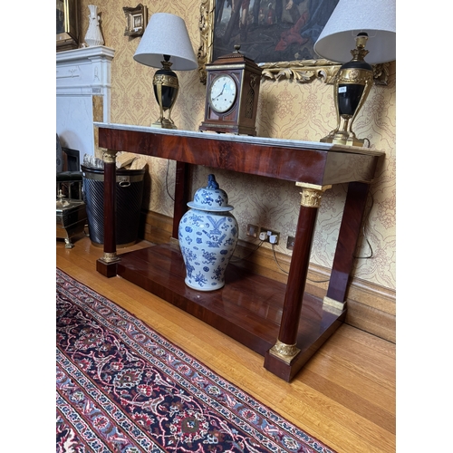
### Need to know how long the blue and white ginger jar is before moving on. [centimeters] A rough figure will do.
60 cm.

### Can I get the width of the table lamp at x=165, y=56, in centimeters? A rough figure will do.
It's about 34 cm across.

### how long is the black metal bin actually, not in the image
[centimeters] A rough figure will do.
I make the black metal bin about 56 cm.

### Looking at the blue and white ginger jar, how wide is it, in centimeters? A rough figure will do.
Just about 30 cm.

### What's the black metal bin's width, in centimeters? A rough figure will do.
Maybe 39 cm.

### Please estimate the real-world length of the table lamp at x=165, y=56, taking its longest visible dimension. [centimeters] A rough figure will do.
Around 64 cm, longest side.

